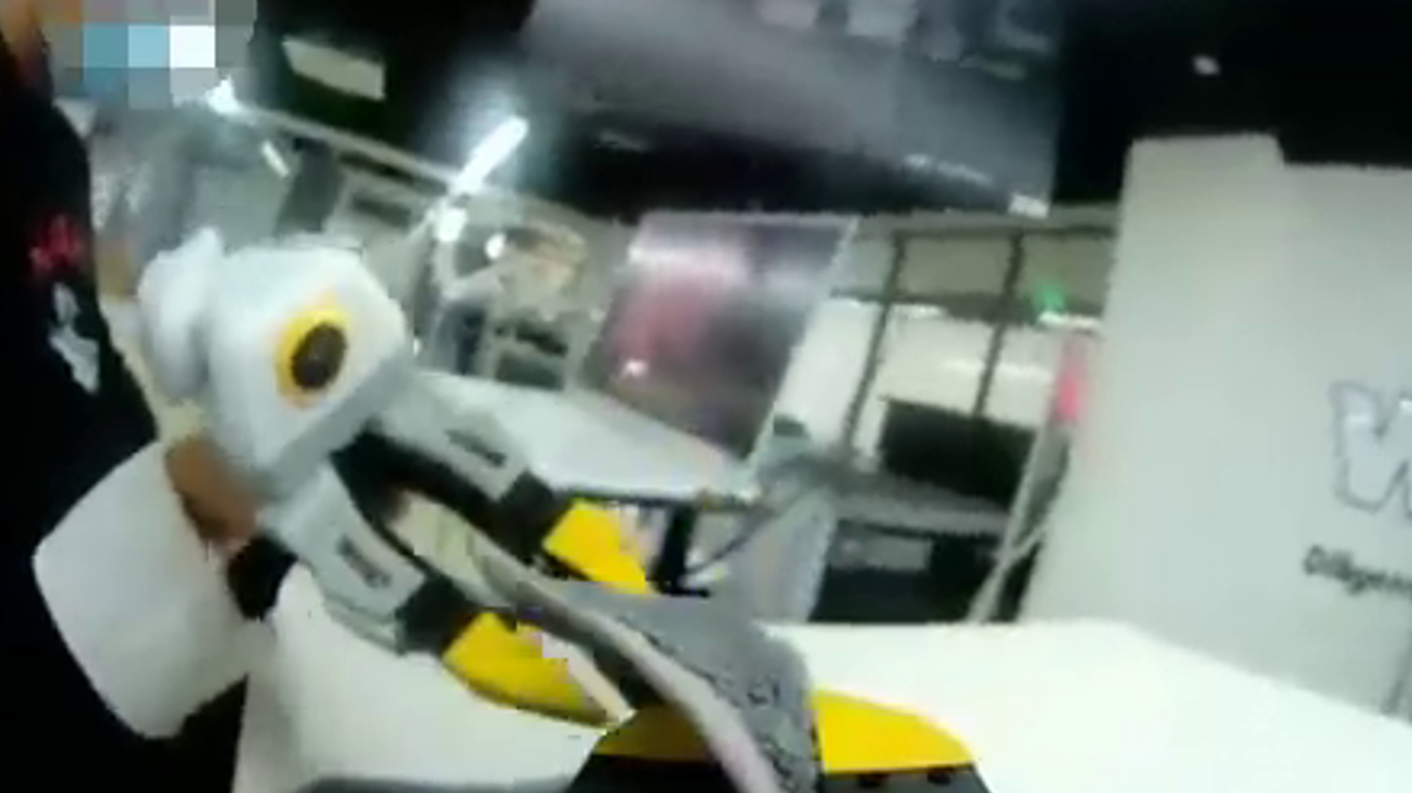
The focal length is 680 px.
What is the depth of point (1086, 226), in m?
3.604
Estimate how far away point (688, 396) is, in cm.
63.5
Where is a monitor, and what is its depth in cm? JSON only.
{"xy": [717, 293], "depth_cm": 66.4}
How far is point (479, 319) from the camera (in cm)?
469.0
